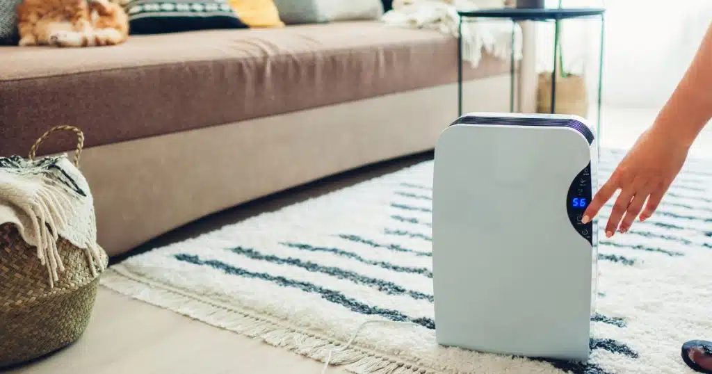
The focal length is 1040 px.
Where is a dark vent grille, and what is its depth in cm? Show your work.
Pixel: (529, 122)
Endpoints: (452, 122), (590, 130)
Span in pixels = sqrt((590 - 452)^2 + (130 - 122)^2) = 138 px
Physical span: about 27.6 cm
Distance from the camera = focal length * physical span / span in pixels = 1040 * 27.6 / 138 = 208.0 cm
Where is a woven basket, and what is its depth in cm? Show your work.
Pixel: (564, 94)
Endpoints: (537, 90), (587, 99)
Span in pixels = sqrt((587 - 537)^2 + (99 - 90)^2) = 51 px
Physical span: about 19.8 cm
Distance from the camera = focal length * physical span / span in pixels = 1040 * 19.8 / 51 = 403.8 cm
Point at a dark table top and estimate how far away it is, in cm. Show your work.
Pixel: (535, 13)
Endpoints: (459, 13), (604, 10)
Span in pixels = sqrt((604 - 459)^2 + (13 - 10)^2) = 145 px
Physical span: about 44.7 cm
Distance from the camera = focal length * physical span / span in pixels = 1040 * 44.7 / 145 = 320.6 cm
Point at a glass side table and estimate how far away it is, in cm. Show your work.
Pixel: (539, 18)
Endpoints: (458, 42), (602, 44)
Span in pixels = sqrt((602 - 458)^2 + (44 - 42)^2) = 144 px
Physical span: about 44.4 cm
Distance from the camera = focal length * physical span / span in pixels = 1040 * 44.4 / 144 = 320.7 cm
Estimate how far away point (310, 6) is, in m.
3.820
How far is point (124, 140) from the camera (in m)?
2.634
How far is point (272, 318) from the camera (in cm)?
236.1
